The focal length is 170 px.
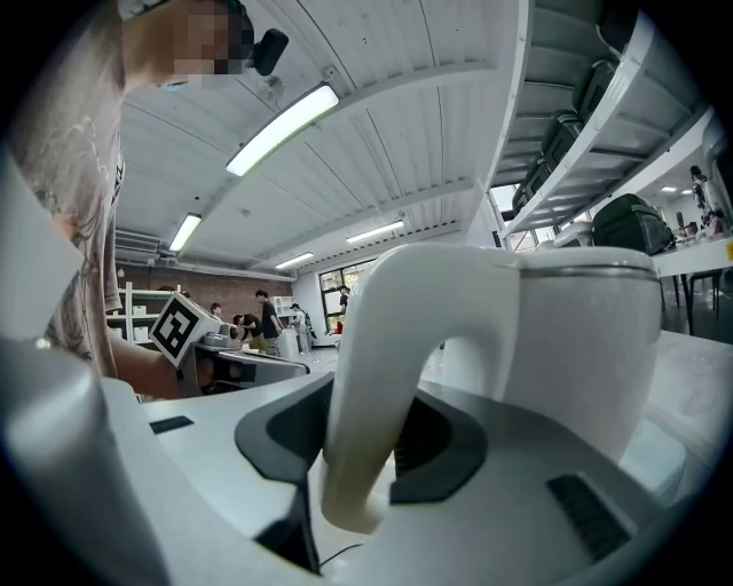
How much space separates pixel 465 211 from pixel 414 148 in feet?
7.45

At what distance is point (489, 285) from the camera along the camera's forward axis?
61 mm

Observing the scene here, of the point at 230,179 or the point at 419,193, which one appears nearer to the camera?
the point at 230,179

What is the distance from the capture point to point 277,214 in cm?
271.5

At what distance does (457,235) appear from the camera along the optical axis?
4.18m

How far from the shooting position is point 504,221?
384.7cm

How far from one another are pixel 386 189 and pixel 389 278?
10.171ft

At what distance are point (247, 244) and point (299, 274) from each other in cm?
210.8

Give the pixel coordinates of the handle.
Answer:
(367,390)

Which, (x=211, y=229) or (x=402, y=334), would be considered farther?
(x=211, y=229)

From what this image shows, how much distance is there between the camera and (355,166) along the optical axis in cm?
203.9

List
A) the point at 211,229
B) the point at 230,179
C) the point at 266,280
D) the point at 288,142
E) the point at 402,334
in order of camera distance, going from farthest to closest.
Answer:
the point at 266,280 → the point at 211,229 → the point at 230,179 → the point at 288,142 → the point at 402,334

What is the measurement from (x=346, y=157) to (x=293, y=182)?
2.678 feet

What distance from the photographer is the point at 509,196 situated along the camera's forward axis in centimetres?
365.8

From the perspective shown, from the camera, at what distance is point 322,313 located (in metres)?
5.13

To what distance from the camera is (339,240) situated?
4.31m

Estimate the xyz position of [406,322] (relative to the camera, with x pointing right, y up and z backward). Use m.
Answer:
(0.014, -0.011, -0.060)

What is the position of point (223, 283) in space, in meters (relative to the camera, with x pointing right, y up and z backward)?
(-3.776, 0.180, -3.830)
